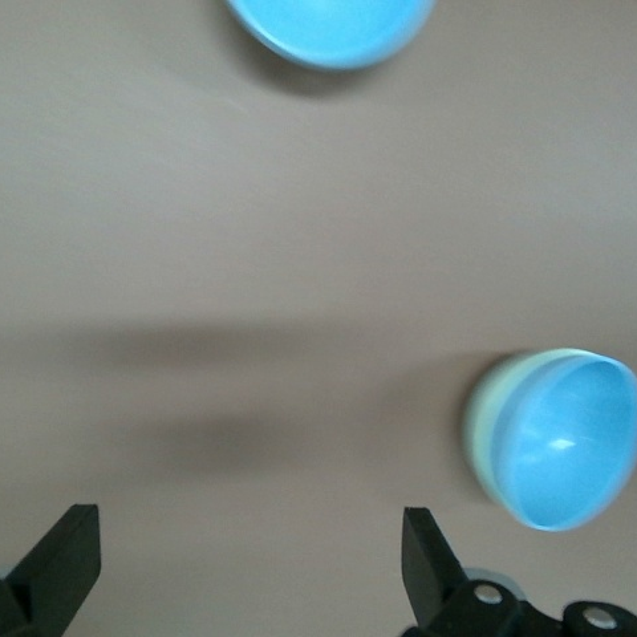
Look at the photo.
**Question:** From the wrist camera view, is the blue bowl @ <324, 33> on the gripper's left side? Reply YES or NO.
**Answer:** NO.

**Question:** What's the range from the camera to the blue bowl @ <324, 33>? Roughly is fine.
**Answer:** 34 centimetres.

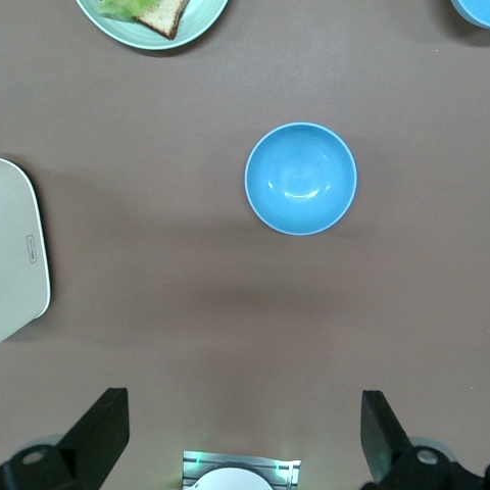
**Question:** From the wrist camera view, is the blue bowl @ <301, 170> on the gripper's left side? Reply YES or NO.
**Answer:** NO.

**Question:** What's the range from the camera to the blue bowl @ <301, 170>? Roughly is fine.
**Answer:** 51 centimetres.

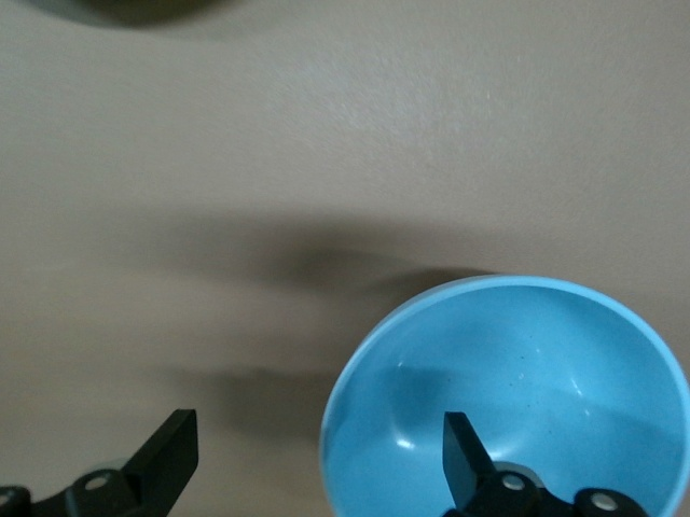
**Question:** From the wrist camera view, is the blue bowl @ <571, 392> on the gripper's left side? Reply YES or NO.
**Answer:** NO.

**Question:** What's the range from the camera to the blue bowl? Roughly is fine.
**Answer:** 18 centimetres.

